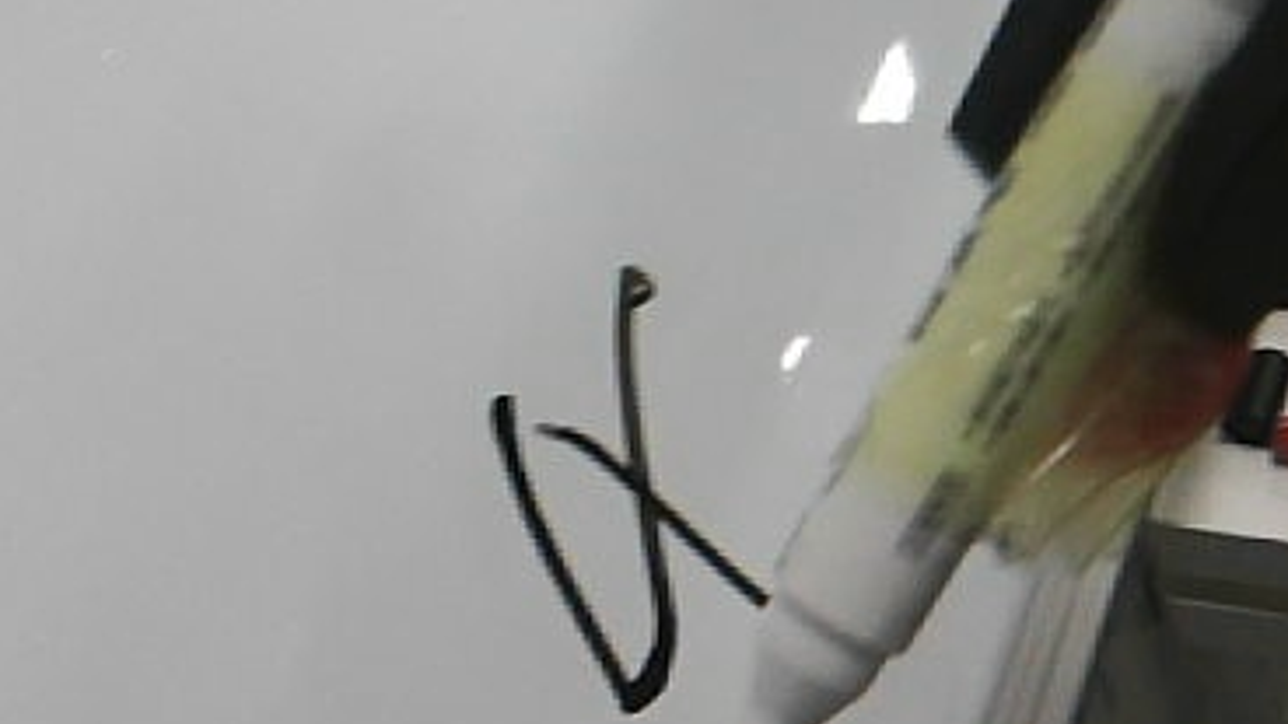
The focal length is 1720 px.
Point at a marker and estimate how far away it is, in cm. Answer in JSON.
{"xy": [999, 358], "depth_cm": 16.3}
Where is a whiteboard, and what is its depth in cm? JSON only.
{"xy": [180, 75], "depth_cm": 33.6}
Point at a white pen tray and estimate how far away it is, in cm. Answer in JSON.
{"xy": [1261, 564], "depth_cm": 55.1}
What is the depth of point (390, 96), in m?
0.351
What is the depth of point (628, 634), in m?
0.320
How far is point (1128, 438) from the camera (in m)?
0.175
